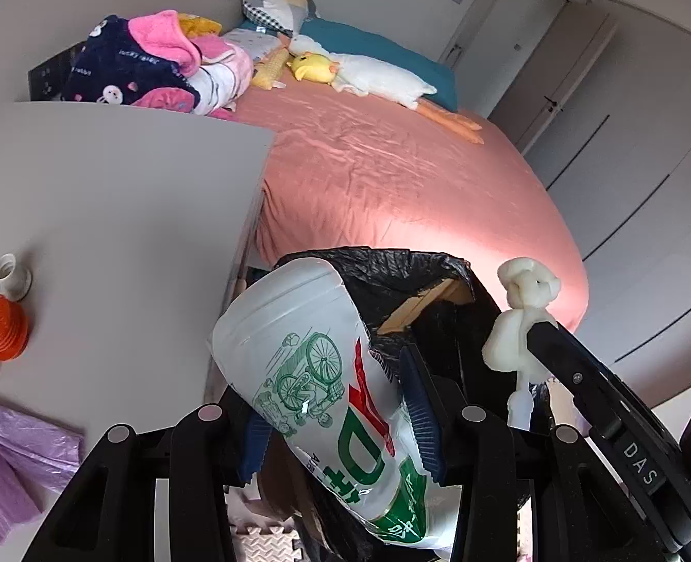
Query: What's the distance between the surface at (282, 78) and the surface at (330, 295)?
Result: 55.6 inches
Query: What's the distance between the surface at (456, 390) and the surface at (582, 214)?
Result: 99.0 inches
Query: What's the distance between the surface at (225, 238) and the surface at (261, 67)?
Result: 46.1 inches
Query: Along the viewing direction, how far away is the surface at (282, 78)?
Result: 45.7 inches
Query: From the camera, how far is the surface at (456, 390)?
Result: 3.5 inches
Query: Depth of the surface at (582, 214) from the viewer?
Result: 72.6 inches
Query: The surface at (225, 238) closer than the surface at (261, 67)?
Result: Yep
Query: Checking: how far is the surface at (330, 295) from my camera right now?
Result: 3.6 inches
